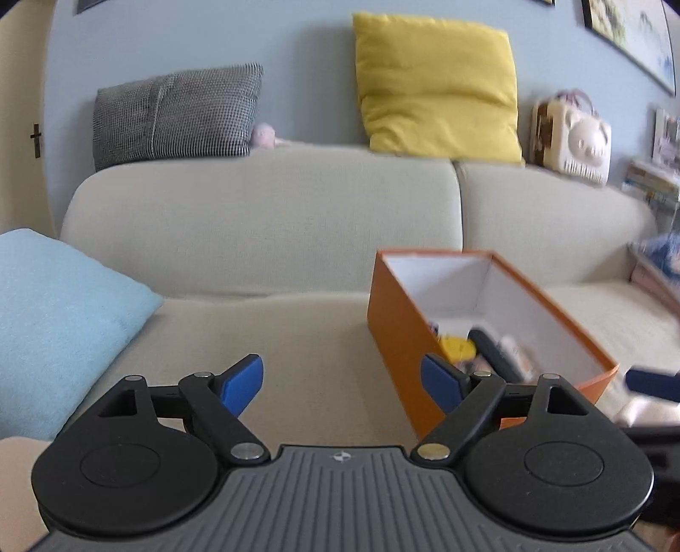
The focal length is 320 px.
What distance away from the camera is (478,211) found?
2.073 ft

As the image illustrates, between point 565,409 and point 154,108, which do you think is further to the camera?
point 154,108

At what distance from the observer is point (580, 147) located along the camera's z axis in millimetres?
624

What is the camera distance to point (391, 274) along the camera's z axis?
393 mm

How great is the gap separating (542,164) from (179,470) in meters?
0.961

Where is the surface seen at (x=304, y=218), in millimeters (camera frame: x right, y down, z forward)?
(-70, -134, 602)

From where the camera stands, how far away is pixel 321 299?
22.73 inches

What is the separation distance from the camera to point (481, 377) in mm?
97

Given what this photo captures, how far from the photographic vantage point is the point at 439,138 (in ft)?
2.033

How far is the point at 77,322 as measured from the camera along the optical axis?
328 millimetres

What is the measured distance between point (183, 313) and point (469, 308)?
510mm

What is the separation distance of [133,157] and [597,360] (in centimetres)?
91.8

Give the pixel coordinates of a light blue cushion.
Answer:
(51, 314)

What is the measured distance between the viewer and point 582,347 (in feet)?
0.958

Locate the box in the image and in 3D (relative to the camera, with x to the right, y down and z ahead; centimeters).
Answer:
[404, 336], at (7.2, 5.4, 35.5)

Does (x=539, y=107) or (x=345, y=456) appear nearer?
(x=345, y=456)

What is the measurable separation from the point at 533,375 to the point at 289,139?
699 millimetres

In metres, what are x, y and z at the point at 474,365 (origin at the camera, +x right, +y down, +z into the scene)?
(0.171, 0.098, 0.373)
